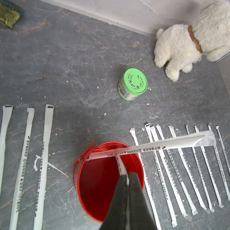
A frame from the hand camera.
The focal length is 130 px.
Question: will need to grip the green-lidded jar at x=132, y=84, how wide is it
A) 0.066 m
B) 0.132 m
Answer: A

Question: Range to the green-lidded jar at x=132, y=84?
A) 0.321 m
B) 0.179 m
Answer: A

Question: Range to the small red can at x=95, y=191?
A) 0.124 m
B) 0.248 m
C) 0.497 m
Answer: B

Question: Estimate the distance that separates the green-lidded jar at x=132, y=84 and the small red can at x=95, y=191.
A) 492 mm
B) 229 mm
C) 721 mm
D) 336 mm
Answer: B

